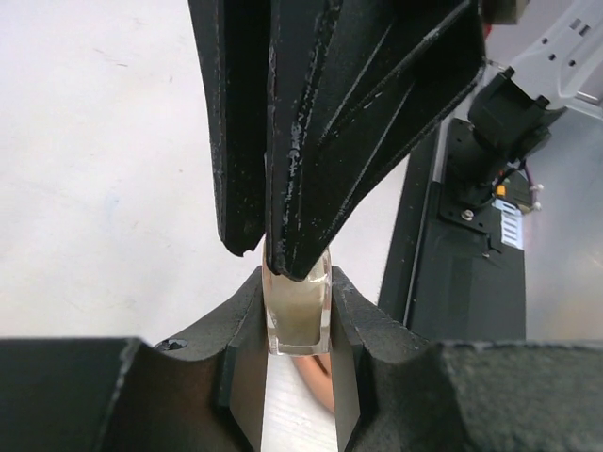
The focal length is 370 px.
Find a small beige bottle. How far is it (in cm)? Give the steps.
Pixel: (298, 315)
Opposite edges: (264, 304), (331, 301)
Span in the image = sqrt((331 - 264)**2 + (304 - 301)**2) = 67 px
Physical span ~ 2.0 cm
Distance = focal length * physical span / span in the image = 370 * 2.0 / 67 = 11.0 cm
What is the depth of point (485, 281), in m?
0.425
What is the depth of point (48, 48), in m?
0.488
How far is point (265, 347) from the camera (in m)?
0.127
